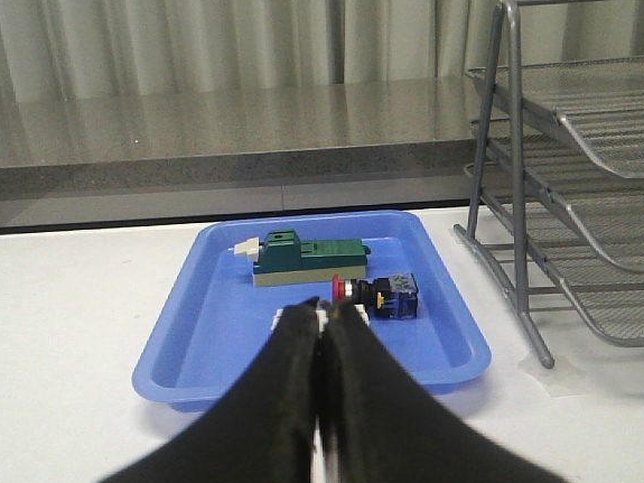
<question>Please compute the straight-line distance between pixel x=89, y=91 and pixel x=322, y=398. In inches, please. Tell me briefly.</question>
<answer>Straight-line distance, pixel x=89, y=91 to pixel x=322, y=398: 51.1 inches.</answer>
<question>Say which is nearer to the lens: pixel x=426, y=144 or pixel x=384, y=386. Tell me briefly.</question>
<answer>For pixel x=426, y=144 versus pixel x=384, y=386, closer to the camera is pixel x=384, y=386.</answer>
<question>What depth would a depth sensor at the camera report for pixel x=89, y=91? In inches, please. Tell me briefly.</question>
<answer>In this image, the depth of pixel x=89, y=91 is roughly 48.5 inches.</answer>
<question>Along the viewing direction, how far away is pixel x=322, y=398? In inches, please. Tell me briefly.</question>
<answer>The camera is separated from pixel x=322, y=398 by 4.1 inches.</answer>
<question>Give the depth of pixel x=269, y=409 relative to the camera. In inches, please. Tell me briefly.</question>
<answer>Pixel x=269, y=409 lies at roughly 3.0 inches from the camera.</answer>
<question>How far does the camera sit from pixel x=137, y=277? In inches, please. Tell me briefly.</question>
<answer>The distance between the lens and pixel x=137, y=277 is 24.5 inches.</answer>
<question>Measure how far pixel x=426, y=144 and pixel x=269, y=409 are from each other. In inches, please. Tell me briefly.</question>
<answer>The actual distance between pixel x=426, y=144 and pixel x=269, y=409 is close to 26.6 inches.</answer>
